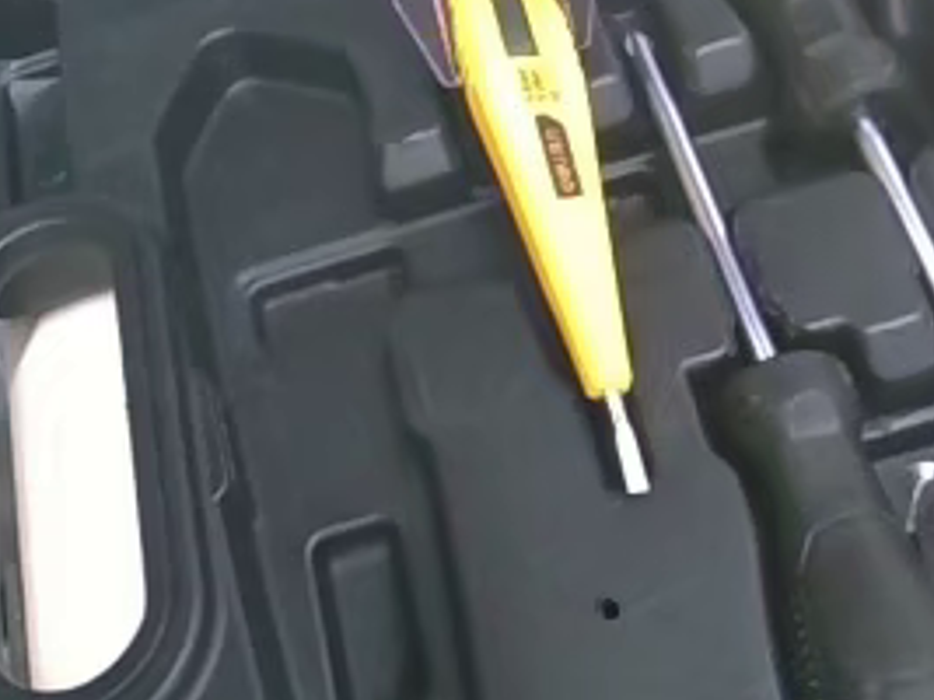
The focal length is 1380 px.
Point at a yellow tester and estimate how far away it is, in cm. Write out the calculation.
Position in the image: (522, 68)
Edges: (495, 168), (592, 139)
Size in pixels = √((592 - 495)² + (168 - 139)²) = 101 px
Actual size ≈ 1.6 cm
Depth = focal length · actual size / size in pixels = 1380 · 1.6 / 101 = 21.9 cm
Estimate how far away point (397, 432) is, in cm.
21.8
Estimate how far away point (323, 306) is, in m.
0.235
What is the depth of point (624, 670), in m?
0.185
